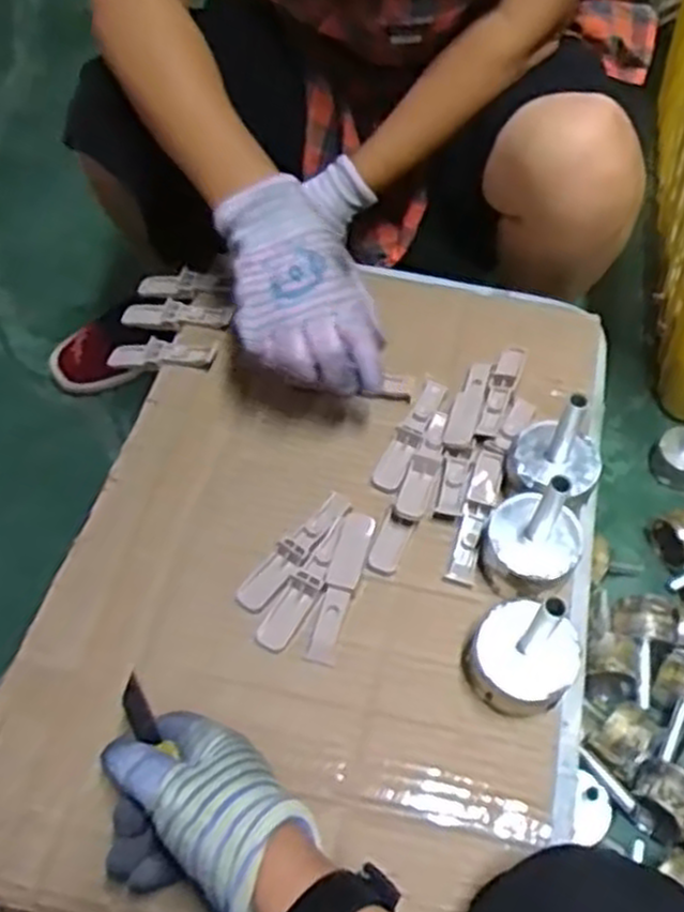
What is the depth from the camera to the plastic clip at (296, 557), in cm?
54.7
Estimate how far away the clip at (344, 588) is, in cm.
53.3
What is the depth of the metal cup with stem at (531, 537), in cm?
51.7
